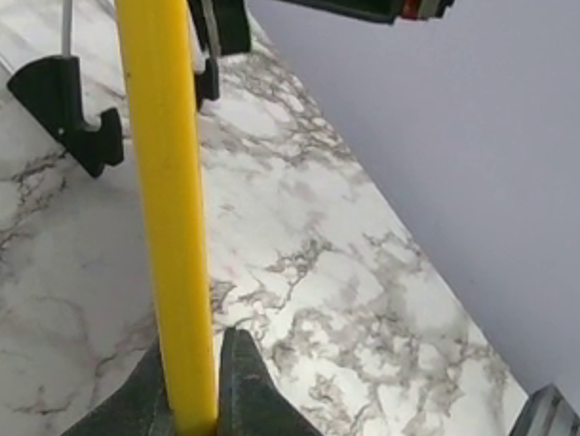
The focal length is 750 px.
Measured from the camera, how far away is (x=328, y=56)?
75.2 centimetres

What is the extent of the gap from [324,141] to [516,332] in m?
0.260

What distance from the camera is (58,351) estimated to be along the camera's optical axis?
0.325 metres

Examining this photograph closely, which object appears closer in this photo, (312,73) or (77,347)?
(77,347)

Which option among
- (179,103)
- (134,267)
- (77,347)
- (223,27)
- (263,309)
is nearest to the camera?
(179,103)

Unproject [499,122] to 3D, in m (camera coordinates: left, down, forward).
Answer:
(-0.190, -0.086, 0.696)

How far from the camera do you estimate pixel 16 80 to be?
0.405m

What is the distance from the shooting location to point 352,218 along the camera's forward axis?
63.9 cm

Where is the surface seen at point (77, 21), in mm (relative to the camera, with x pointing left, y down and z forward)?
(145, -133, 503)

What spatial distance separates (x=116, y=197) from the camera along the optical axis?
1.383 feet

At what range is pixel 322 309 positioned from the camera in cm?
51.3

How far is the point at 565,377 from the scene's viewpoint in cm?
71.3

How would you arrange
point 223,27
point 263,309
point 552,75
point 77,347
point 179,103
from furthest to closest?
point 552,75 > point 263,309 > point 77,347 > point 223,27 > point 179,103

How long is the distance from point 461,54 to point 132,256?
1.378 feet

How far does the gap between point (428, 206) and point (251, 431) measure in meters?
0.662

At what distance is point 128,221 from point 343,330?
0.589 ft

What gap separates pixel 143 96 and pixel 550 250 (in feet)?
2.198

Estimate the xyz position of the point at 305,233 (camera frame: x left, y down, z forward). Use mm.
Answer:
(-11, 12, 559)

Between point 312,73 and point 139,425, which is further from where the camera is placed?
point 312,73

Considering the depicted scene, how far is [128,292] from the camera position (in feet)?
1.253

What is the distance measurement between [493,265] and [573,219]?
0.083m

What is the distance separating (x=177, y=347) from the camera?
9.3 centimetres
